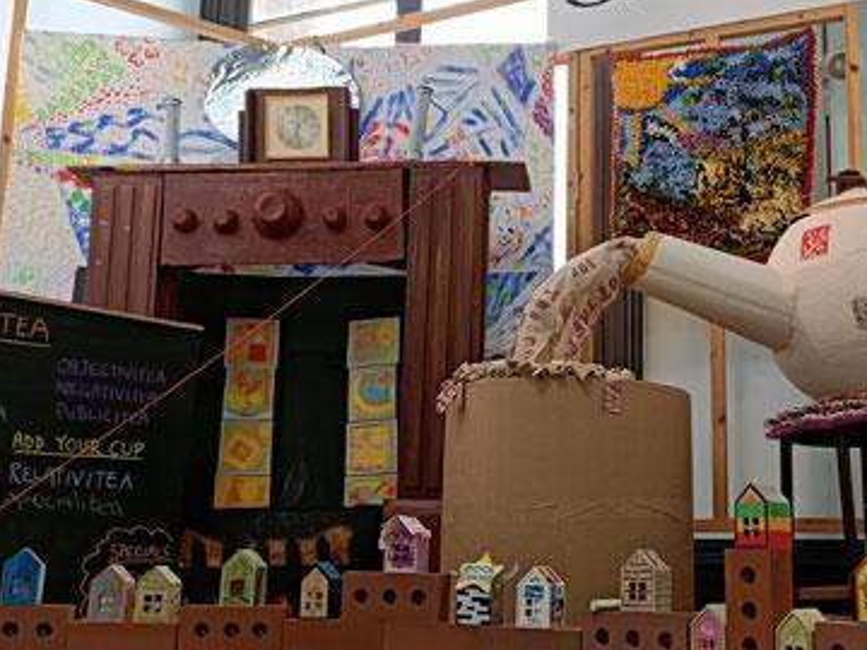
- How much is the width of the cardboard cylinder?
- Around 0.37 meters.
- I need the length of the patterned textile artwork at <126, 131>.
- Around 1.31 meters.
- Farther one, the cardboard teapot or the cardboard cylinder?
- The cardboard teapot.
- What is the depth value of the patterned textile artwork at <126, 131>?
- Around 4.02 meters.
